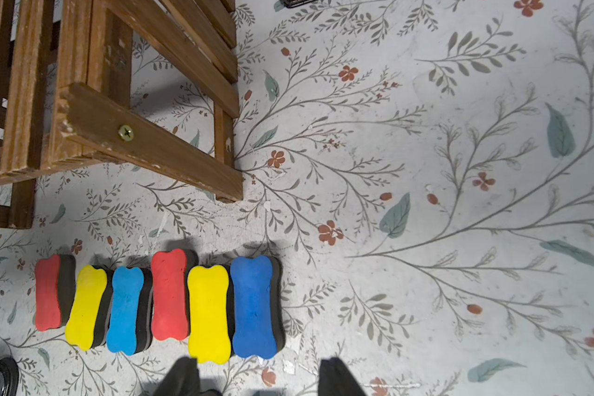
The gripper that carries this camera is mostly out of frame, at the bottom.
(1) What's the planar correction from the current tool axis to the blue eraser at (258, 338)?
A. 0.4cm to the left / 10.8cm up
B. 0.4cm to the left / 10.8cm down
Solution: B
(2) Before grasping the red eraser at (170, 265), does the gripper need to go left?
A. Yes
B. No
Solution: A
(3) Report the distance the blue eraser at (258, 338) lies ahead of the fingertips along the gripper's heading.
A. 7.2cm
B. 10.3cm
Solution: B
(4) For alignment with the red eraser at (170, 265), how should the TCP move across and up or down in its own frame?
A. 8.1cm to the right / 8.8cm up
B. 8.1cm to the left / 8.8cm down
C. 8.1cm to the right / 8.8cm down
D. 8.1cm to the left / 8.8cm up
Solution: B
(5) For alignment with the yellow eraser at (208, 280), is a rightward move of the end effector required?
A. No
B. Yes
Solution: A
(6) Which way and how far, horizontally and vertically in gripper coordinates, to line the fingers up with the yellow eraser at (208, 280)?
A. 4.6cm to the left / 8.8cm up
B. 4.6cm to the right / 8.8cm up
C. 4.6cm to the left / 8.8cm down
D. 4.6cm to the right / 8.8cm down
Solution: C
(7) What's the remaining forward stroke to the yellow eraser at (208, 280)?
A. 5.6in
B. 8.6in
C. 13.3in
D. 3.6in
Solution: A
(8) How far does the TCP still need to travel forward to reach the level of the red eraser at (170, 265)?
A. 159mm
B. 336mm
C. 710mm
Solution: A
